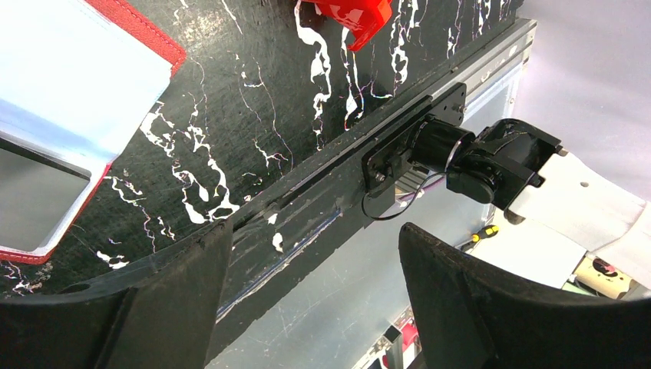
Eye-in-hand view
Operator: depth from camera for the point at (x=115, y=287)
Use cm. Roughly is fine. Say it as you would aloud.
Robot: Eight centimetres
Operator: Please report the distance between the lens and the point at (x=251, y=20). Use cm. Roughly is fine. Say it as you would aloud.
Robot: Twenty-three centimetres
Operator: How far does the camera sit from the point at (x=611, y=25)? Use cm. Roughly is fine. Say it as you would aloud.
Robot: Forty-five centimetres
